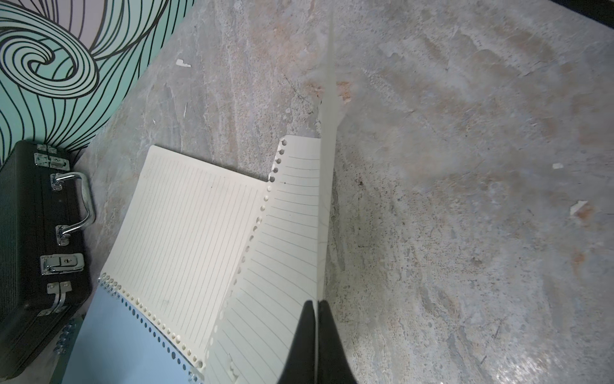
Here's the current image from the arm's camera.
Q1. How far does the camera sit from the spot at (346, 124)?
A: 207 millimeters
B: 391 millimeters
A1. A: 207 millimeters

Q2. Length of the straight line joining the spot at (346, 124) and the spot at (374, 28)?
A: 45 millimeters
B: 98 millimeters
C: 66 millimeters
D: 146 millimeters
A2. B: 98 millimeters

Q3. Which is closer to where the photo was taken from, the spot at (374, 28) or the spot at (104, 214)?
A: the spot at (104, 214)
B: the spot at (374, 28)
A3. B: the spot at (374, 28)

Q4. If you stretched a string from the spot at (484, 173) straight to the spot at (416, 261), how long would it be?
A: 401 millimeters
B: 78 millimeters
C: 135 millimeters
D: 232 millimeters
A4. B: 78 millimeters

